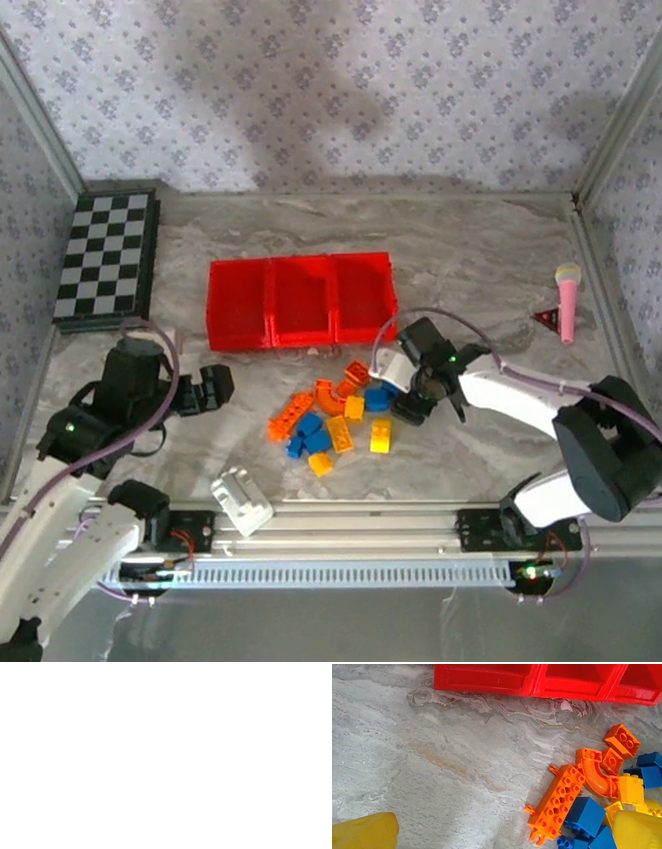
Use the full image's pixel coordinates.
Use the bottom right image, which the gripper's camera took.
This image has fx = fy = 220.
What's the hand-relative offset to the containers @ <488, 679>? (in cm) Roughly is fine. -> Left 2 cm; up 3 cm; forward 18 cm
